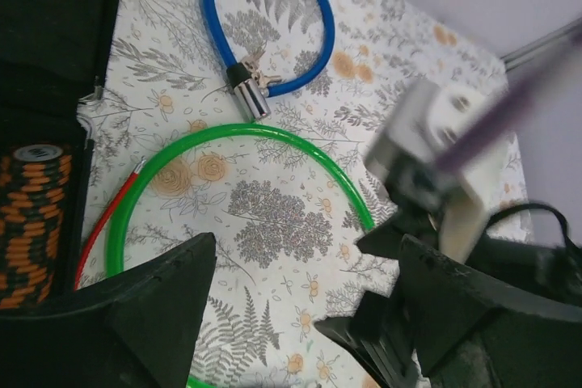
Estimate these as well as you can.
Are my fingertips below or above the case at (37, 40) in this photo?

below

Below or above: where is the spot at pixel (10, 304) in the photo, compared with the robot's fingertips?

below

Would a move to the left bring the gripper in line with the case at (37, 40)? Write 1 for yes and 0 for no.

1

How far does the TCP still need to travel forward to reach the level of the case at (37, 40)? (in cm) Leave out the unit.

13.6

